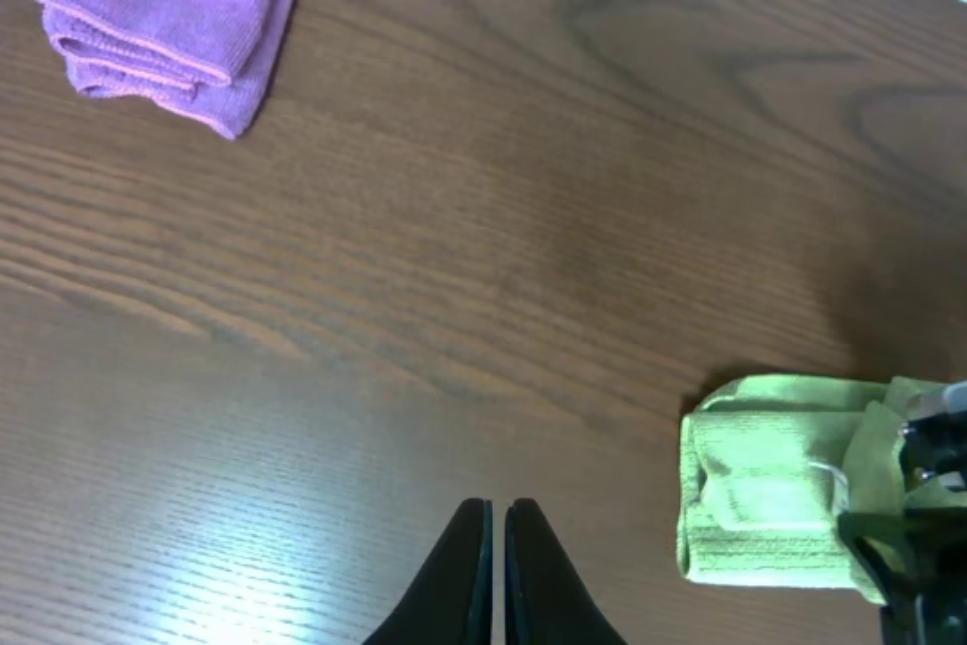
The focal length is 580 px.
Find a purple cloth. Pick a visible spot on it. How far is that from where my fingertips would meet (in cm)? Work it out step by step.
Where the fingertips would meet: at (489, 529), depth ≈ 9.5 cm
Purple cloth: at (181, 52), depth ≈ 29.2 cm
Forward = object depth - fingertip depth = 29.2 - 9.5 = 19.7 cm
Right of the fingertips ≈ -15.8 cm
Down from the fingertips ≈ -17.1 cm
Distance = √(forward² + right² + down²) = √(19.7² + (-15.8)² + (-17.1)²) = 30.5 cm
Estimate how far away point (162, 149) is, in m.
0.330
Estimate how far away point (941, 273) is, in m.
0.387
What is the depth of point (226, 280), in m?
0.329
